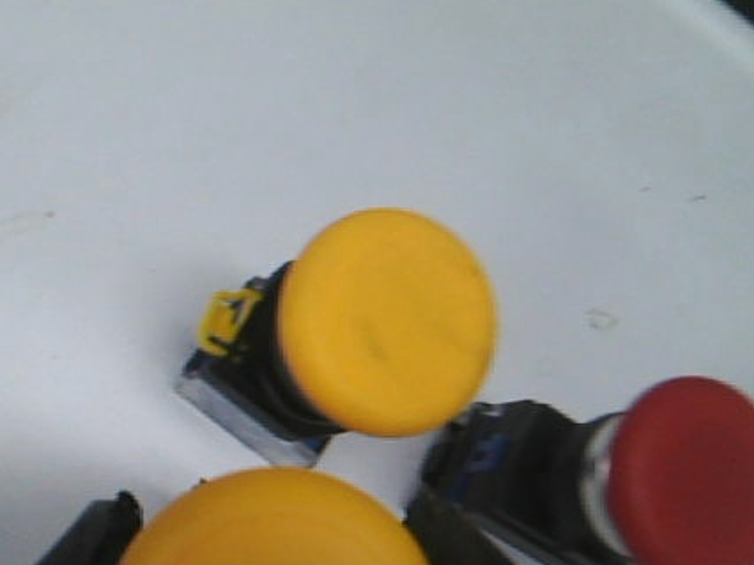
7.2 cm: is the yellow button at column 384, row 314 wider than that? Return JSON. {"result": false}
